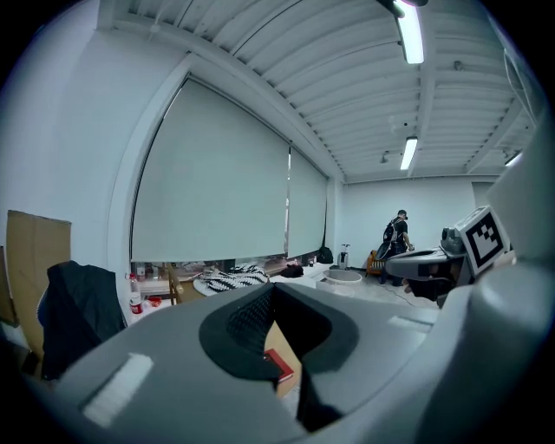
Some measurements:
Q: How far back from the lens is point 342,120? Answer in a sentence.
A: I'd say 5.5 ft.
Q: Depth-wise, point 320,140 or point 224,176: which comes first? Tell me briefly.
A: Point 224,176, it seems.
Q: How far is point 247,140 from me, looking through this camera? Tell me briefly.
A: Maybe 4.6 ft.
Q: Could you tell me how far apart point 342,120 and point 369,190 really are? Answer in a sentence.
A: It's about 8.4 ft.
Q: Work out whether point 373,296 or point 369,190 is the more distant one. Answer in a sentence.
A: That's point 369,190.
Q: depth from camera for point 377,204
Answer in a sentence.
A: Point 377,204 sits about 10.4 ft away.
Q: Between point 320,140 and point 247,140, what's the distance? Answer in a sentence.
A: It's about 5.4 ft.
